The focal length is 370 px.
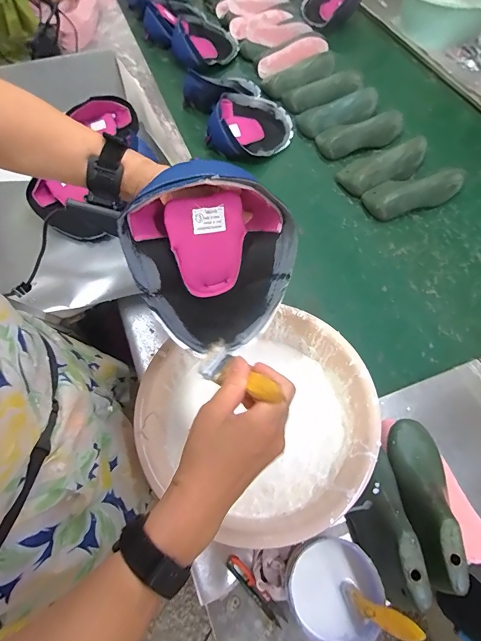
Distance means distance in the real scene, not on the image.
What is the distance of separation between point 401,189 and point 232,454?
762 mm

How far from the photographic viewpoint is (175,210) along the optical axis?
1.176ft

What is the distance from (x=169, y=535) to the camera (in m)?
0.263

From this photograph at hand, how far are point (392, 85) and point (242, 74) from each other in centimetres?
45.8

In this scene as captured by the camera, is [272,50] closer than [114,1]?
Yes

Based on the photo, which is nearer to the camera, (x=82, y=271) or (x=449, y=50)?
(x=82, y=271)

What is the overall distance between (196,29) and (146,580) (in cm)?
147.7

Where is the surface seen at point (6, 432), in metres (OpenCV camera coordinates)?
(-0.151, 0.072, 0.237)

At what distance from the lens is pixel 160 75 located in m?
1.206

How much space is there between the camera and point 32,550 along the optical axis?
349 millimetres

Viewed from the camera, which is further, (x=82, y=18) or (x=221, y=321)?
(x=82, y=18)

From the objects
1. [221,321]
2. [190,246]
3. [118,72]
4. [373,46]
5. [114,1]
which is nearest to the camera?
[190,246]

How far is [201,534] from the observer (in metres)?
0.267

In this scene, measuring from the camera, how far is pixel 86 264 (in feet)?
2.410

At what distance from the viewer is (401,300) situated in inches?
28.76

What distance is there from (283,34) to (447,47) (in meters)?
0.513

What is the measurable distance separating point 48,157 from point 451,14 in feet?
4.370

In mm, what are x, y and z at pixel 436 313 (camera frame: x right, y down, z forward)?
(381, -13, 711)

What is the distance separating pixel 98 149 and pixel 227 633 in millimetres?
595

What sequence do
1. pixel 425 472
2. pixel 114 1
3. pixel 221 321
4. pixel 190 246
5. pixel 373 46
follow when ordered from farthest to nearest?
pixel 114 1
pixel 373 46
pixel 425 472
pixel 221 321
pixel 190 246

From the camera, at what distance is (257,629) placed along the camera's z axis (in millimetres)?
466

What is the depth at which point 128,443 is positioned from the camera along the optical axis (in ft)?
1.706

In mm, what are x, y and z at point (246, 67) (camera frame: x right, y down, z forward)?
(18, -805, 1167)
